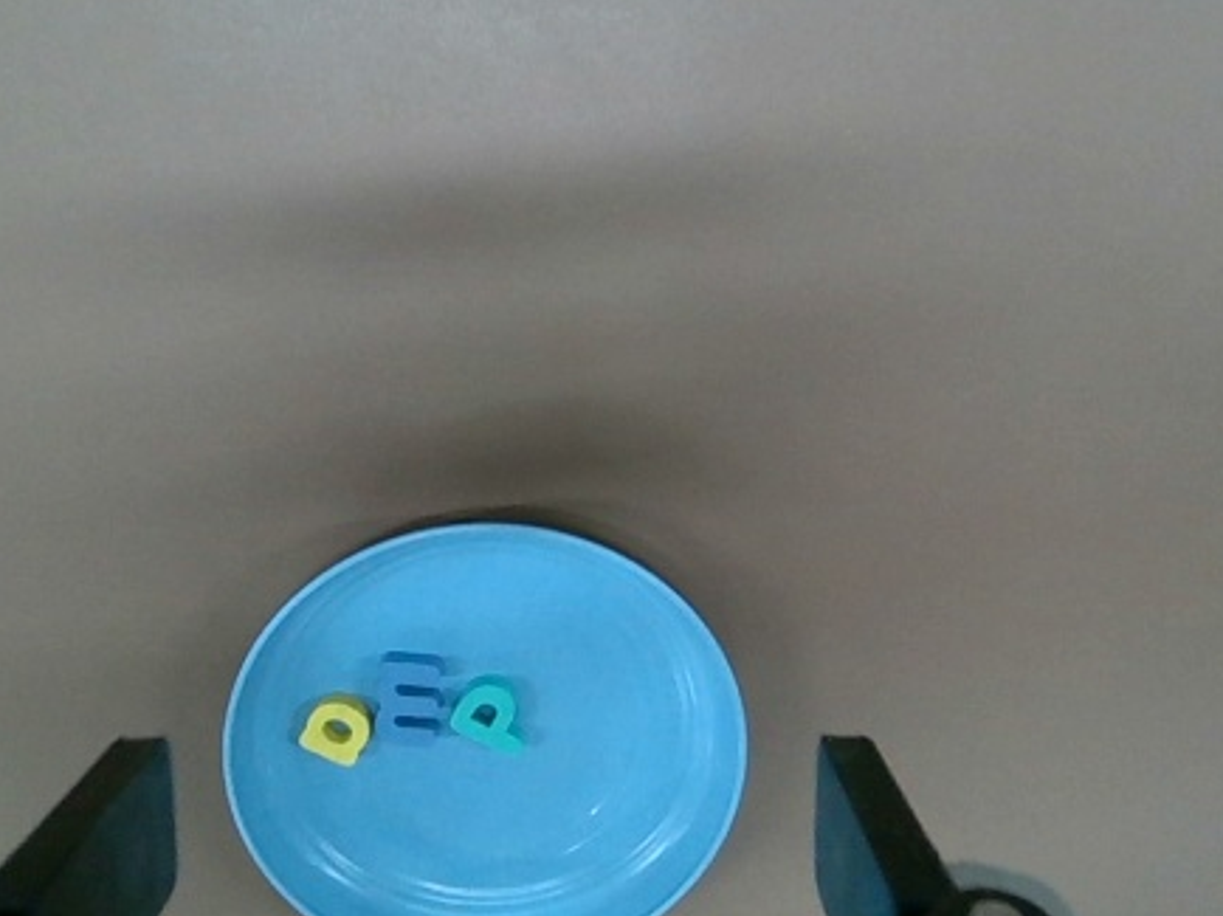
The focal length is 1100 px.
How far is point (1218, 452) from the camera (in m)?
0.423
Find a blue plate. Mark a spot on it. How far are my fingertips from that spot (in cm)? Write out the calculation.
Where the fingertips would meet: at (498, 760), depth ≈ 16.4 cm
Blue plate: at (449, 855), depth ≈ 44.4 cm
Ahead = object depth − fingertip depth = 44.4 − 16.4 = 28.0 cm
Right of the fingertips ≈ -3.7 cm
Down from the fingertips ≈ 14.5 cm
Distance = √(ahead² + right² + down²) = √(28.0² + (-3.7)² + 14.5²) = 31.7 cm
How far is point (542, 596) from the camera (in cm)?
41.8
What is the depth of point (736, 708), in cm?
40.9
